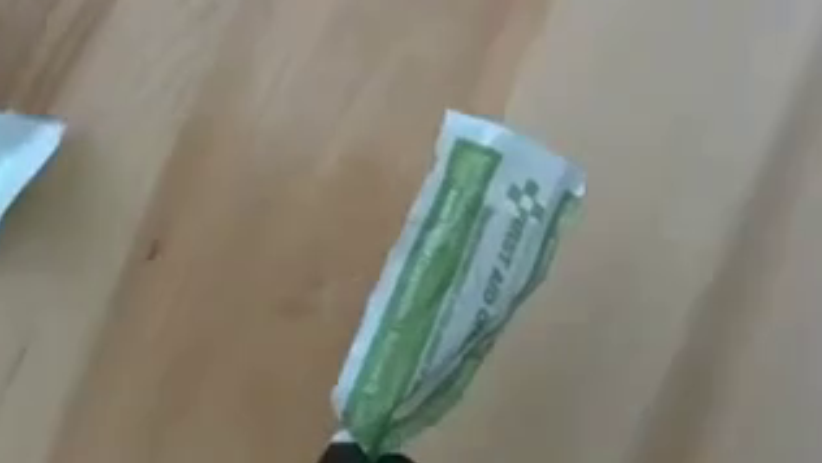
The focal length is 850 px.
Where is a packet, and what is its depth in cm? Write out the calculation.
Pixel: (368, 422)
Endpoints: (384, 268), (509, 320)
Size in the image = sqrt((509 - 384)**2 + (320 - 268)**2) = 135 px
Actual size ~ 1.7 cm
Distance from the camera = focal length * actual size / size in the image = 850 * 1.7 / 135 = 10.7 cm
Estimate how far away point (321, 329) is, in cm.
12.7
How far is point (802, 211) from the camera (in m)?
0.136
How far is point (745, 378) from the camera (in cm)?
13.9
